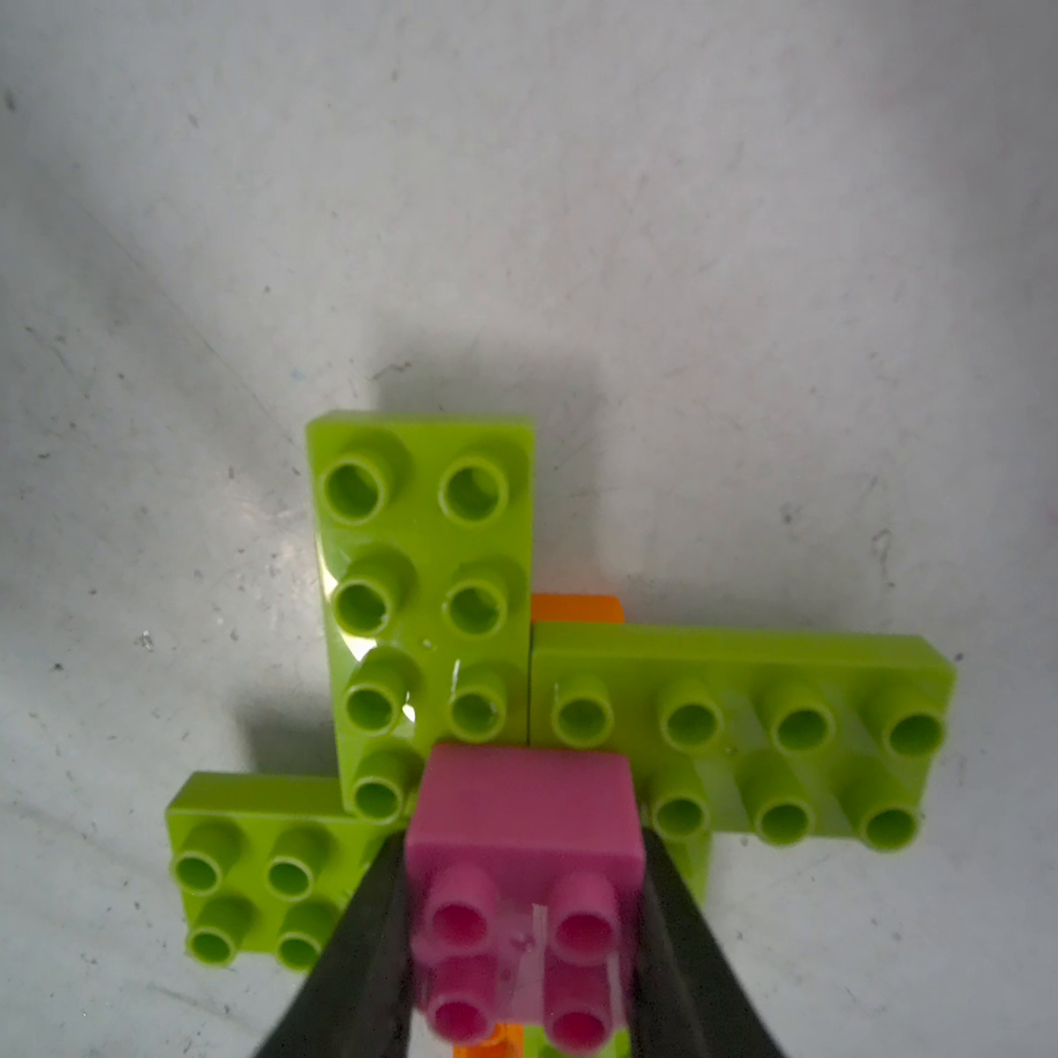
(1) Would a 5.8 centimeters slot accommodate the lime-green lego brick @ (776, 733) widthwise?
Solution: yes
